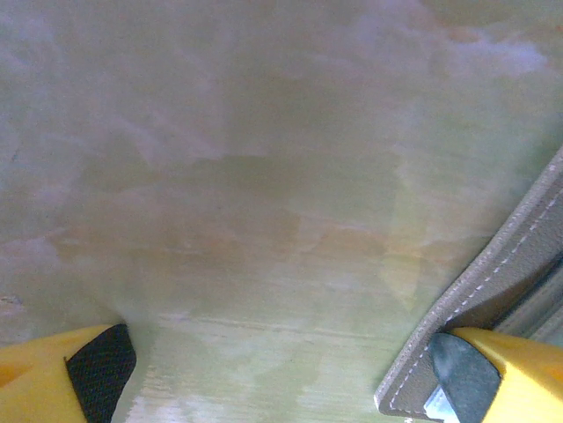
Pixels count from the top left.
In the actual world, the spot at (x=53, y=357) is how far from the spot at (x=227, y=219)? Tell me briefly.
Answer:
Roughly 4.4 cm in a straight line.
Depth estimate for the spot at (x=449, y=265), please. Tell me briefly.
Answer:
Looks like 8.1 cm.
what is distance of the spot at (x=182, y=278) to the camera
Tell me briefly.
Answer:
8.2 cm from the camera.
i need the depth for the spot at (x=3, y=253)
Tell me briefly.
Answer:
7.8 cm.
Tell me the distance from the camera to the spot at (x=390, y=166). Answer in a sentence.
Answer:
It's 6.9 cm away.
